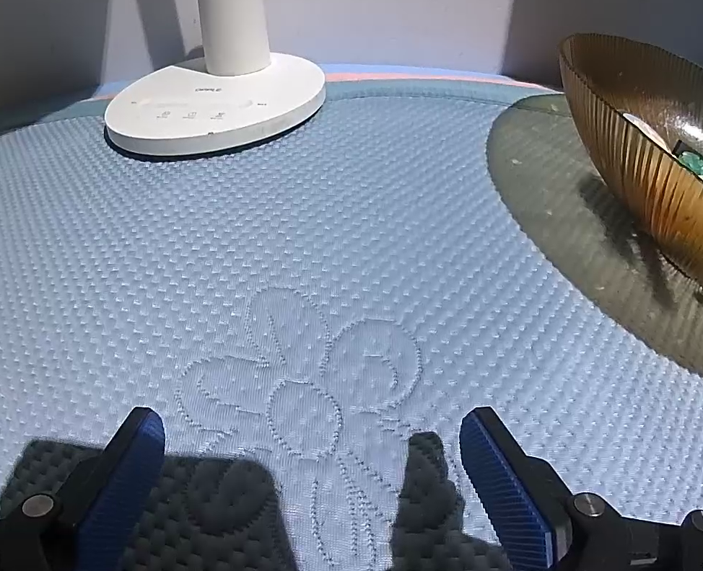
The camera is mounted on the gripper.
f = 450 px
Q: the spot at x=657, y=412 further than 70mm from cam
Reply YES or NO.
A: YES.
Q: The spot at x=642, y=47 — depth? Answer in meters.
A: 0.248m.
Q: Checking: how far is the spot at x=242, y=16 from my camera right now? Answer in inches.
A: 10.1in.
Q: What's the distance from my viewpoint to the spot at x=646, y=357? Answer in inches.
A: 6.0in.
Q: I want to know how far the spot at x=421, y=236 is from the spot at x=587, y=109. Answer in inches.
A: 3.9in.
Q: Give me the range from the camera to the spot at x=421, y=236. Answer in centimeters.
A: 19.5cm.
